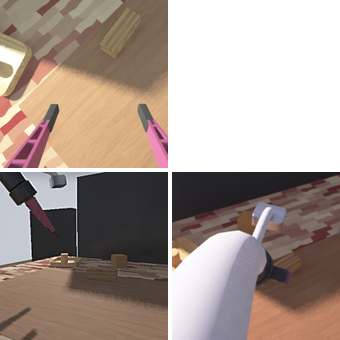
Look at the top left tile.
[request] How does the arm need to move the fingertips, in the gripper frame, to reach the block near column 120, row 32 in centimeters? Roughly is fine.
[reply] right by 4; up by 4; forward by 14
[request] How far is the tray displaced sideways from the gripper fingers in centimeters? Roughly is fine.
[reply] left by 20
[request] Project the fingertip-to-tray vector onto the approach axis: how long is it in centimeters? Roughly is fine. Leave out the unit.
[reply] 16
